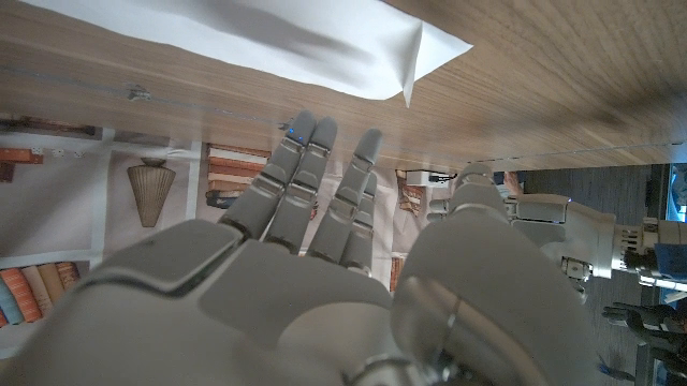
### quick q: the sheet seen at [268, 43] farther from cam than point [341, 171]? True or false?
false

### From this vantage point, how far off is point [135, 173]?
19.3 in

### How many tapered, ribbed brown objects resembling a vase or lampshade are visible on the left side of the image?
There is one such object visible.

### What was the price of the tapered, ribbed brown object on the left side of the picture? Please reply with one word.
Unknown

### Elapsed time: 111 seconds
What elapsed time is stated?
The stated elapsed time is 111 seconds.

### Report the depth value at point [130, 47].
7.0 in

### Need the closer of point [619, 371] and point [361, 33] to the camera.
point [361, 33]

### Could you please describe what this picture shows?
The picture shows a grey robotic hand reaching towards a wooden surface with a white sheet of material on it, with a backdrop of shelves and books behind and another robotic hand at the right.

